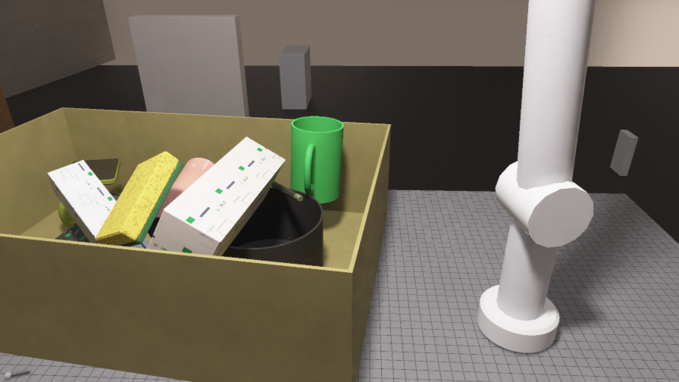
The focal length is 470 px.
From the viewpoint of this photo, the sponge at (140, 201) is 521 mm away.
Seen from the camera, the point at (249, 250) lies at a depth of 572 mm.
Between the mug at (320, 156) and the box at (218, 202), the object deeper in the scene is the mug.
